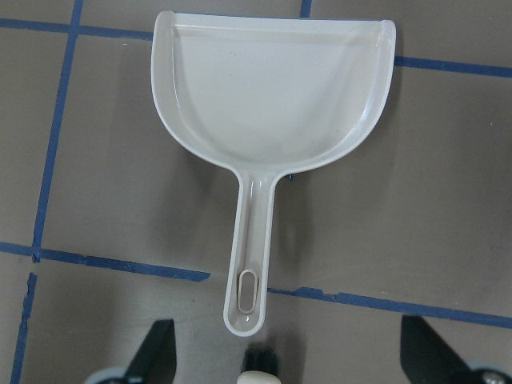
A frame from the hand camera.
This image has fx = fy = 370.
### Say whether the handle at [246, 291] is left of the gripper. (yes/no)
yes

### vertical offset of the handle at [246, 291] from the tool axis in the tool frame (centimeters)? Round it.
3 down

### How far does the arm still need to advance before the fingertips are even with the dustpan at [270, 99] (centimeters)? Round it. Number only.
23

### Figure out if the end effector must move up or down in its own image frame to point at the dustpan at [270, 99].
up

